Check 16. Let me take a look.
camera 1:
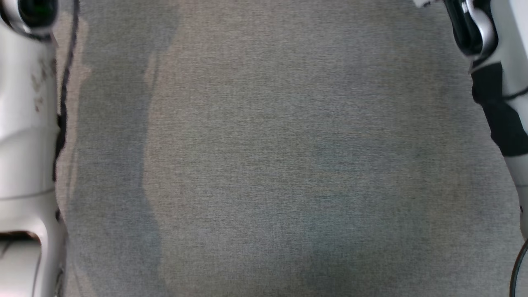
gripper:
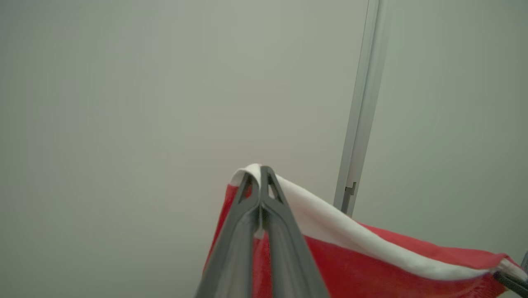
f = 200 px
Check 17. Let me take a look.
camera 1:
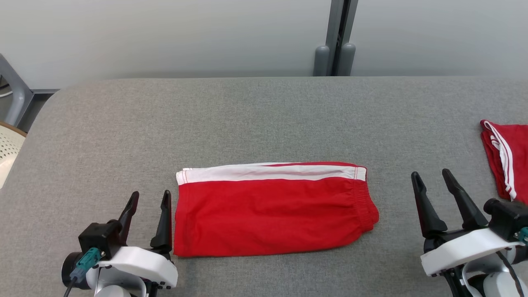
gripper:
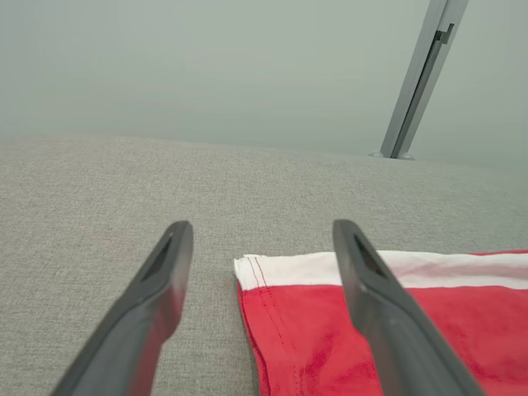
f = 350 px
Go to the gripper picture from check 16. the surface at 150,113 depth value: 0.352 m
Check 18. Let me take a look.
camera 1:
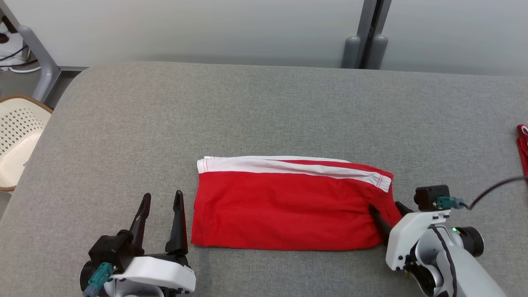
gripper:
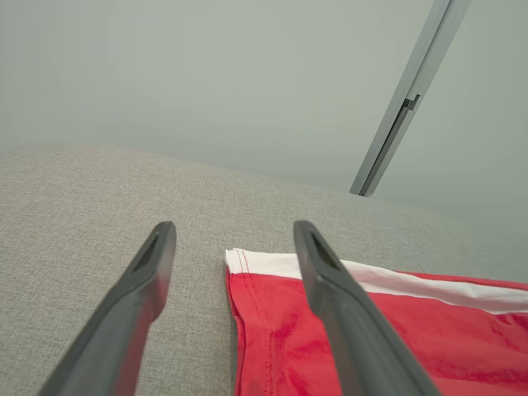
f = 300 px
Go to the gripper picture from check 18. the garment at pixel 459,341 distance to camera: 0.227 m
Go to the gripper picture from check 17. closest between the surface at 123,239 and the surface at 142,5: the surface at 123,239
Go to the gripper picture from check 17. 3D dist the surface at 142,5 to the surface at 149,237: 0.492 m
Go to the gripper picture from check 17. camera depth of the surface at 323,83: 0.677 m
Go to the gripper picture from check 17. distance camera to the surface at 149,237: 0.271 m
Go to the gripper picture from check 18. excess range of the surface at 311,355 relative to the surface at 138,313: 0.117 m
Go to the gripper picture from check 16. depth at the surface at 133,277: 0.402 m
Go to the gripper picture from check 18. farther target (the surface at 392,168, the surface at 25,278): the surface at 392,168
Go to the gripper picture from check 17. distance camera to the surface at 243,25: 0.616 m
